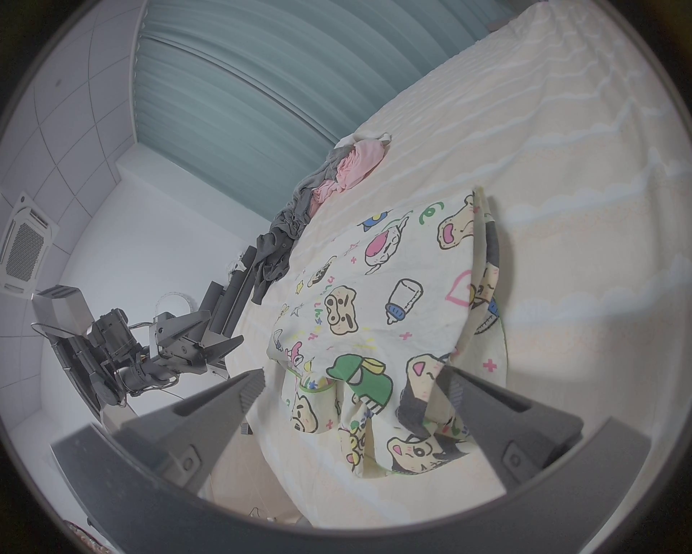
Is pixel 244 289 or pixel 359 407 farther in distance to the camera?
pixel 244 289

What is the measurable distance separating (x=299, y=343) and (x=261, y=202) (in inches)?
97.02

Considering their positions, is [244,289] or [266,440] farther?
[244,289]

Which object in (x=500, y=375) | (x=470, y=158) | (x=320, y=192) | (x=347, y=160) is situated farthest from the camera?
(x=320, y=192)

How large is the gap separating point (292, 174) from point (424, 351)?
2026mm

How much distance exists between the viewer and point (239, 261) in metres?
2.194

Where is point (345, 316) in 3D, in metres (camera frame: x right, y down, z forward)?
(0.000, 0.036, 0.170)

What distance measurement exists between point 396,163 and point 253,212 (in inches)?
100.28

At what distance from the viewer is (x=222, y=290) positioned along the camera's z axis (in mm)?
2071

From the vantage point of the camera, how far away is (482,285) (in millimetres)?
95

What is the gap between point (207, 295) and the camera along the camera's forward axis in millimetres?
1947

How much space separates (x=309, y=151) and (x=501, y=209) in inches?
68.56

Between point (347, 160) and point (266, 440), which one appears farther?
point (347, 160)

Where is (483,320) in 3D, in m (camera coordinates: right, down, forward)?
(0.088, 0.028, 0.101)

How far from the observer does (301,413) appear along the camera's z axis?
5.06 inches

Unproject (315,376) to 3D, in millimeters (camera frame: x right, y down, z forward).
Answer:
(-24, 77, 135)

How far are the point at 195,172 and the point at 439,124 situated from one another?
2867 millimetres

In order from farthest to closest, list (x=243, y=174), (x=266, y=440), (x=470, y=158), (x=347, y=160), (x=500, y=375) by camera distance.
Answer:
(x=243, y=174) → (x=347, y=160) → (x=266, y=440) → (x=470, y=158) → (x=500, y=375)

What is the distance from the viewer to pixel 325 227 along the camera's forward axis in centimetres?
45.3

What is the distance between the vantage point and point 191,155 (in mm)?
1579

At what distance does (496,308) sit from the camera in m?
0.101

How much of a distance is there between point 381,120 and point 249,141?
1448 mm

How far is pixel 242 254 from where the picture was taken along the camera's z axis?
2.310 metres
